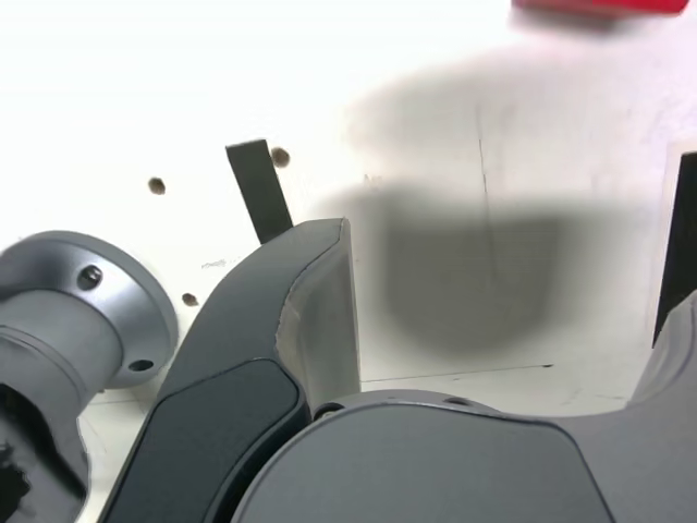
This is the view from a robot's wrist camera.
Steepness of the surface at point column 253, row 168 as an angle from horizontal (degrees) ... 0°
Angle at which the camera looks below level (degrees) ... 60°
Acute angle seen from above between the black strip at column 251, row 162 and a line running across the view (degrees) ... 76°
